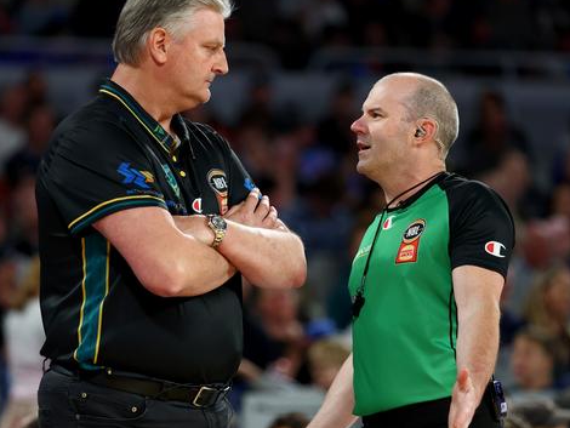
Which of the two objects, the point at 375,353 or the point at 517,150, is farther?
the point at 517,150

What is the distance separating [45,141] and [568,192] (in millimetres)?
5118

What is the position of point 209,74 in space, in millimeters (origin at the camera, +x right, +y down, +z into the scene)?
(-197, -362, 7436)

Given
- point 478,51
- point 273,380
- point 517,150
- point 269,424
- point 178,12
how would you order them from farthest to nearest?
1. point 478,51
2. point 517,150
3. point 273,380
4. point 269,424
5. point 178,12

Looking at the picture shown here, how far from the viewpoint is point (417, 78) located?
8.39 m

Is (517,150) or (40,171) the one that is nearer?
(40,171)

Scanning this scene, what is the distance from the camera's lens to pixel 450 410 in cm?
729

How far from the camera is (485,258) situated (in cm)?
764

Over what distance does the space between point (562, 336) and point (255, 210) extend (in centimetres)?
1293

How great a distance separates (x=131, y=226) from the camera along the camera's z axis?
693 cm

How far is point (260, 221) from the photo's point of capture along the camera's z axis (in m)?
7.64

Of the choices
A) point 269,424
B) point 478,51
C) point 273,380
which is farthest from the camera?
point 478,51

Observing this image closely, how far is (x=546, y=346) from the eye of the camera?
1848 cm

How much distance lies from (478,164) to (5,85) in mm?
4544

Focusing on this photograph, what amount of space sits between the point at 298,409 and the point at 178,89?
830 centimetres

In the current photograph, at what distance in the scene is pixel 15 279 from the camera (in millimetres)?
20489

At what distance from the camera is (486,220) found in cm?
779

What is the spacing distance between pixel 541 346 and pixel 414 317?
34.8 feet

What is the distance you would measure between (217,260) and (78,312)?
1.28 feet

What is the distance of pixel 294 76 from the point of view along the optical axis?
29.9 m

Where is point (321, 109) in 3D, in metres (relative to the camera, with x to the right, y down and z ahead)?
(0.39, -1.10, 30.18)

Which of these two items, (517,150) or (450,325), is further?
(517,150)

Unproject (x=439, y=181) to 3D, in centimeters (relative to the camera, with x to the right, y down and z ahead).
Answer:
(44, -9, 821)
